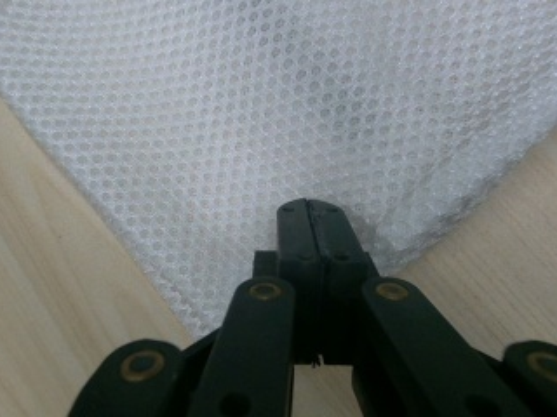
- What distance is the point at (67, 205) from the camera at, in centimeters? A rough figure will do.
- 13 centimeters
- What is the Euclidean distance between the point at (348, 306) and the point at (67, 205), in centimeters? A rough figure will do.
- 10 centimeters
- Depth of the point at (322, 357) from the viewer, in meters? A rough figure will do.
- 0.08 meters
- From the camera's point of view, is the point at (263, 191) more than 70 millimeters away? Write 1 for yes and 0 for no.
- 1
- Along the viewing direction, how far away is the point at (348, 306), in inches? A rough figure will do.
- 3 inches
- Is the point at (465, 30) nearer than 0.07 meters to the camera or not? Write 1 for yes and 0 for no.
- 0
